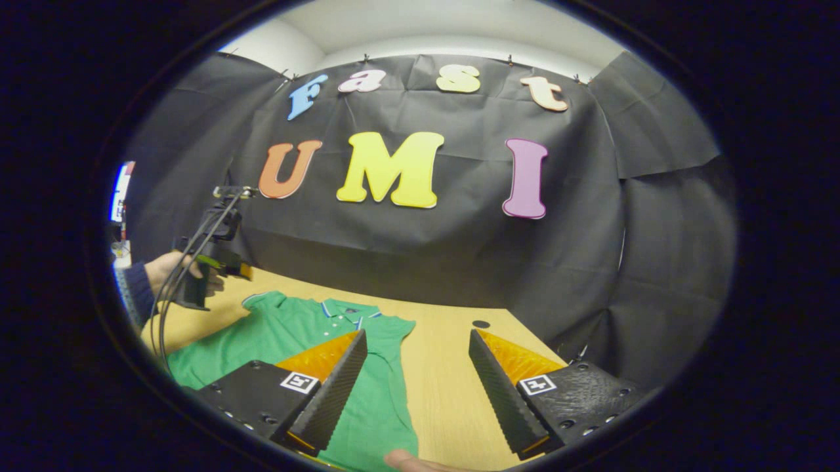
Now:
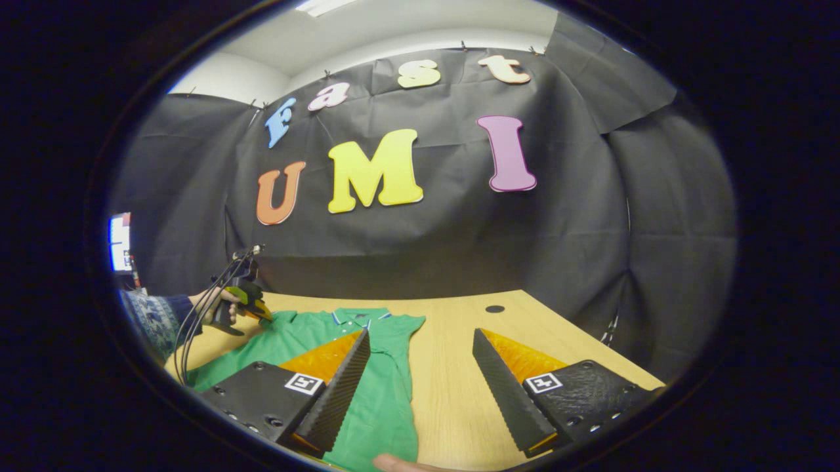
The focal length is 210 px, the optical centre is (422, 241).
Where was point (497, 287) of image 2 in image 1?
[483, 303]
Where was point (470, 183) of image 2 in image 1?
[484, 201]
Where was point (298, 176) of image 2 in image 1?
[311, 154]
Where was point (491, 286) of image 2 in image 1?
[479, 301]
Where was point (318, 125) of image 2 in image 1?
[344, 108]
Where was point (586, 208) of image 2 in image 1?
[583, 245]
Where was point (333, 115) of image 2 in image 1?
[362, 101]
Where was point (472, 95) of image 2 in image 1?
[506, 112]
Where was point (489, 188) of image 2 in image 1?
[501, 210]
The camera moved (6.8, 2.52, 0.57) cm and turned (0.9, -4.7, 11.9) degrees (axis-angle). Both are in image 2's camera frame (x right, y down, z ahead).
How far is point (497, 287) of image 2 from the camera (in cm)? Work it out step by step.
Match in image 1: (483, 303)
Lens distortion: too large to triangulate
Depth by eye ≈ 67.3 cm
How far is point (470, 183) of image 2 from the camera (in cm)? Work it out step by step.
Match in image 1: (484, 201)
Lens distortion: too large to triangulate
Depth by eye ≈ 62.1 cm
